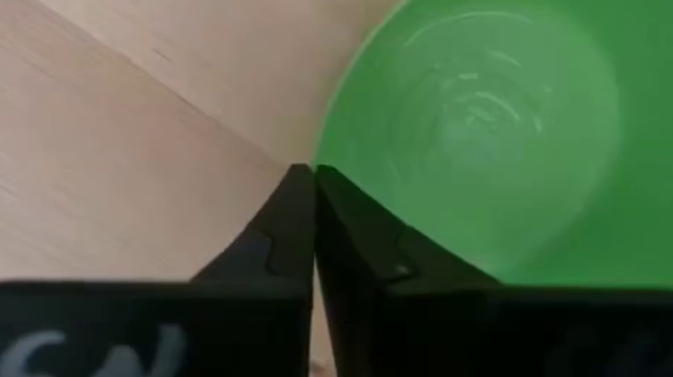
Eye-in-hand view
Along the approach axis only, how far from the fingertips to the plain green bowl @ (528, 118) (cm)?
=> 4.2 centimetres from the fingertips.
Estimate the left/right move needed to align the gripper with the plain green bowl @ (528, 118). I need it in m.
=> Probably 0.072 metres right.
